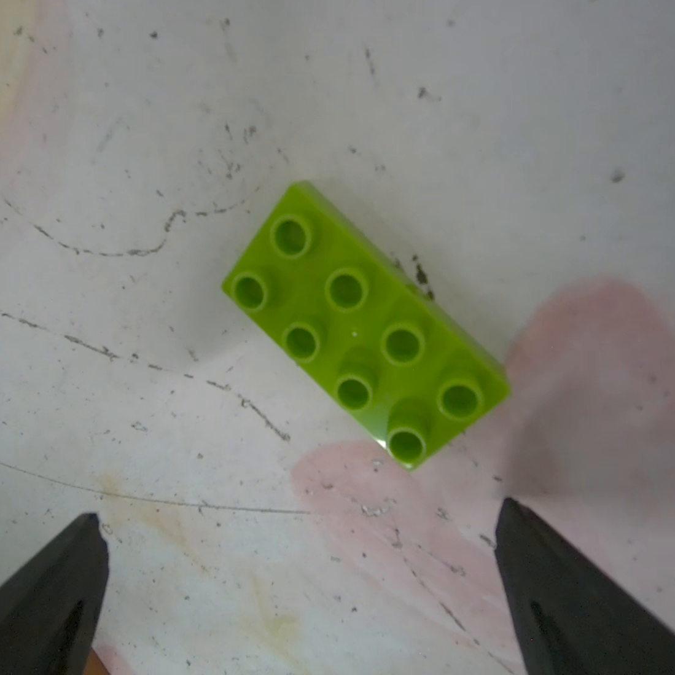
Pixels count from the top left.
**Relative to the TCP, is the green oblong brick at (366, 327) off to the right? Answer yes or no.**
yes

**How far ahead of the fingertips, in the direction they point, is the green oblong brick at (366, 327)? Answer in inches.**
0.7

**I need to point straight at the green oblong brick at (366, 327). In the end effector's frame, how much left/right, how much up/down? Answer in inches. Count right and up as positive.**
[0.6, 1.6]

